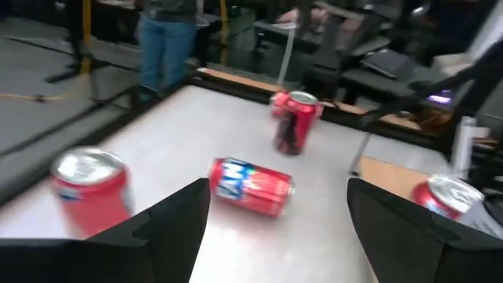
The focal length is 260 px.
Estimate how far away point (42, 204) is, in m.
0.337
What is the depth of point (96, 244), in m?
0.041
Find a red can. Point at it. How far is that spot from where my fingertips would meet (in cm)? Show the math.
Where the fingertips would meet: pixel (277, 188), depth ≈ 11.0 cm
Red can: pixel (299, 114), depth ≈ 47.1 cm
Forward = object depth − fingertip depth = 47.1 − 11.0 = 36.1 cm
Right of the fingertips ≈ 7.5 cm
Down from the fingertips ≈ -7.4 cm
Straight-line distance = √(forward² + right² + down²) = √(36.1² + 7.5² + (-7.4)²) = 37.6 cm
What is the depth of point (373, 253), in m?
0.086
